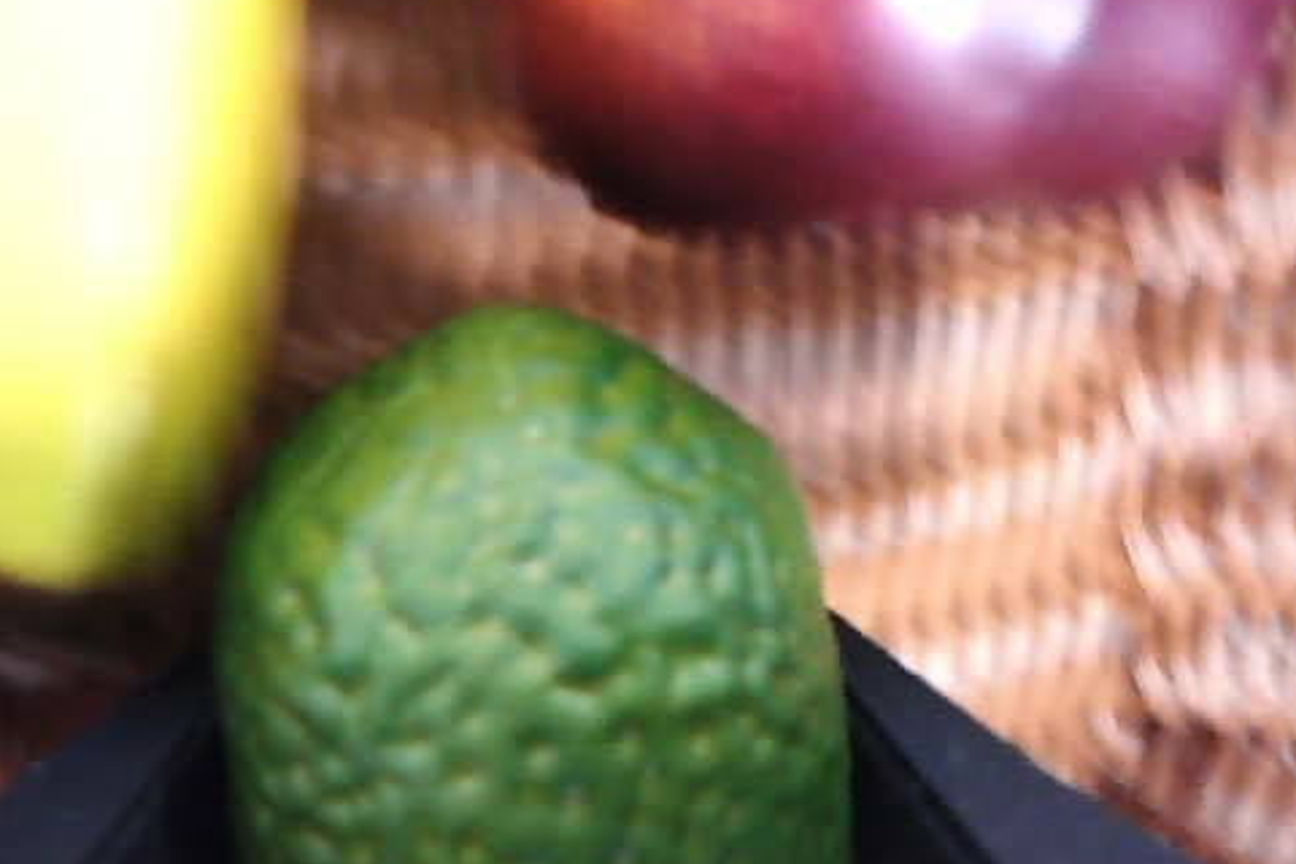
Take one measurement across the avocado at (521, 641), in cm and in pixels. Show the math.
Physical size ~ 4.4 cm
Endpoints: (217, 641), (832, 641)
Size in pixels = 832 - 217 = 615 px
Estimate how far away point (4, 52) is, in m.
0.09
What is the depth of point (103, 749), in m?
0.09
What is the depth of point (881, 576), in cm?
15.0
